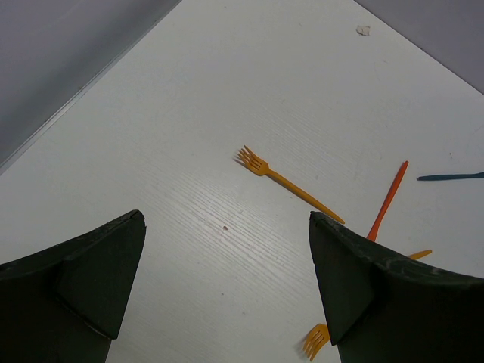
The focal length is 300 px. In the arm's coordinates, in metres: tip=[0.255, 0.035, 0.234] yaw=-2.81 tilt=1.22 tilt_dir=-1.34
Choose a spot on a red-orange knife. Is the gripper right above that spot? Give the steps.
Red-orange knife: pixel (388, 200)
Going straight down, the gripper lands at: (184, 254)
Offset right in the picture ≈ 0.296 m
Offset up in the picture ≈ 0.083 m
Picture right, in the arm's axes = (cos(yaw), sin(yaw)) = (cos(-2.81), sin(-2.81)) = (-0.946, -0.326)
Picture up, in the arm's axes = (-sin(yaw), cos(yaw)) = (0.326, -0.946)
Move = offset right × picture right + offset up × picture up = 0.296 × (-0.946, -0.326) + 0.083 × (0.326, -0.946) = (-0.253, -0.175) m
New position = tip + move = (0.255, 0.035) + (-0.253, -0.175) = (0.002, -0.140) m
Length of the move = √((-0.253)² + (-0.175)²) = 0.308 m
Lined up (within 0.02 m)? 0.308 ≥ 0.02, so no
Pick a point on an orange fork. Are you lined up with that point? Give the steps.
Orange fork: pixel (286, 184)
Going straight down, the gripper lands at: (184, 254)
Offset right in the picture ≈ 0.133 m
Offset up in the picture ≈ 0.097 m
Picture right, in the arm's axes = (cos(yaw), sin(yaw)) = (cos(-2.81), sin(-2.81)) = (-0.946, -0.326)
Picture up, in the arm's axes = (-sin(yaw), cos(yaw)) = (0.326, -0.946)
Move = offset right × picture right + offset up × picture up = 0.133 × (-0.946, -0.326) + 0.097 × (0.326, -0.946) = (-0.094, -0.135) m
New position = tip + move = (0.255, 0.035) + (-0.094, -0.135) = (0.161, -0.100) m
Length of the move = √((-0.094)² + (-0.135)²) = 0.165 m
Lined up (within 0.02 m)? 0.165 ≥ 0.02, so no
